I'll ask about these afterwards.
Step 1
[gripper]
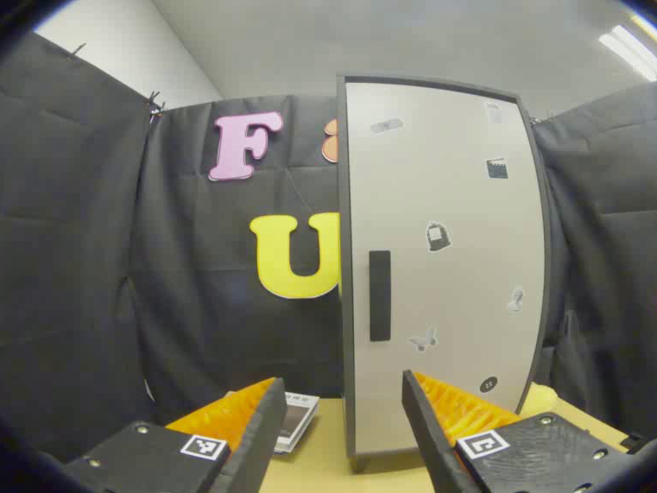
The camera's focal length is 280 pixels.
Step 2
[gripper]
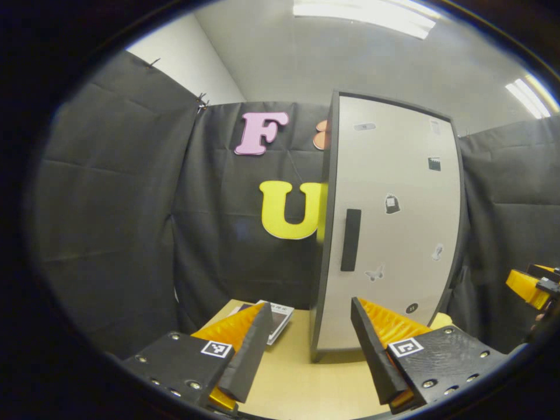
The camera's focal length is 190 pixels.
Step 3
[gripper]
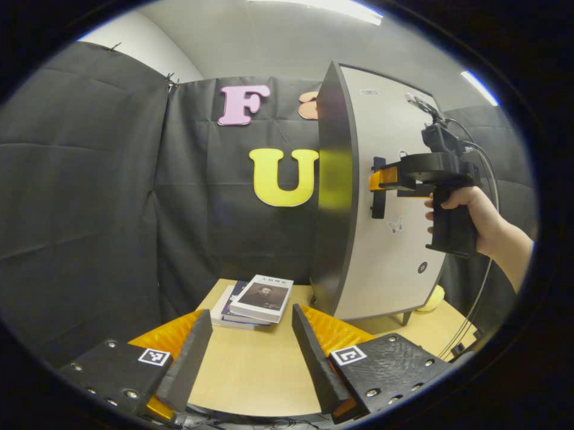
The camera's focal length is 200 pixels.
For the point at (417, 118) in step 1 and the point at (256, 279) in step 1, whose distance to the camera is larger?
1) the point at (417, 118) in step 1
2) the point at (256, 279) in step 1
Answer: 2) the point at (256, 279) in step 1
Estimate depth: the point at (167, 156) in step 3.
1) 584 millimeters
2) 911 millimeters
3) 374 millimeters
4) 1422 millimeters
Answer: 2) 911 millimeters
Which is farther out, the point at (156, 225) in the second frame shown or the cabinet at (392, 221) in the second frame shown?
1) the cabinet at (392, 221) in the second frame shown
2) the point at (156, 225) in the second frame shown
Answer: 2) the point at (156, 225) in the second frame shown
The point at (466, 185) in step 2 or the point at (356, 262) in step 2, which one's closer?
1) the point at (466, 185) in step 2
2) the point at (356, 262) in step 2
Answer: 2) the point at (356, 262) in step 2
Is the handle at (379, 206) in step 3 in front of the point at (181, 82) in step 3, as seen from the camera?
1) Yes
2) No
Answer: 1) Yes
